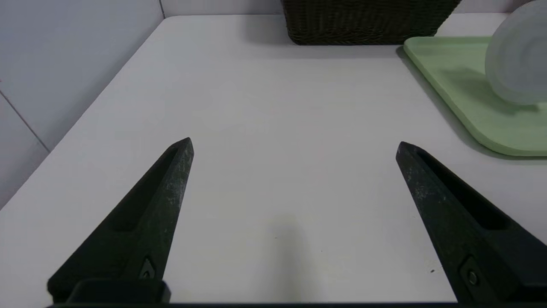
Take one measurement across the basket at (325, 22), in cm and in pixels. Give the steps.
Physical span ≈ 23.9 cm
Edges: (286, 22), (442, 22)
Span in pixels = 442 − 286 = 156 px
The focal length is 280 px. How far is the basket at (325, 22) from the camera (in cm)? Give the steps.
Depth = focal length × physical span / span in pixels = 280 × 23.9 / 156 = 42.9 cm
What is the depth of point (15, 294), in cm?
17.6
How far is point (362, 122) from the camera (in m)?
0.299
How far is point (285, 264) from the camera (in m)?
0.186
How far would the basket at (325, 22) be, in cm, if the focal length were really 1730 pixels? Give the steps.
Depth = focal length × physical span / span in pixels = 1730 × 23.9 / 156 = 265.0 cm
